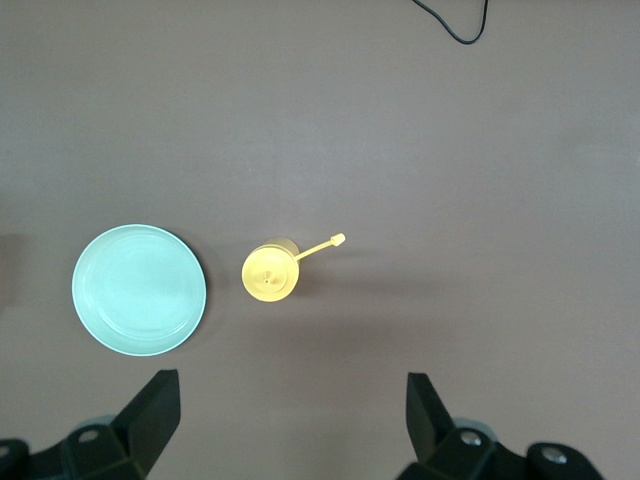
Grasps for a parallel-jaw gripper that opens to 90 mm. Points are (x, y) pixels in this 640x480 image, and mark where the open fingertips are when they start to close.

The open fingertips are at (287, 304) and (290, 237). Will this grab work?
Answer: Yes

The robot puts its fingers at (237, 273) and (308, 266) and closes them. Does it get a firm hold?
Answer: Yes

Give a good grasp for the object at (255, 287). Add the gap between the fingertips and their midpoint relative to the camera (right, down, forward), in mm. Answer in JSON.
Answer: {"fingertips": [[286, 235], [289, 303]], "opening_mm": 80, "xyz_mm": [-40, 33, 449]}

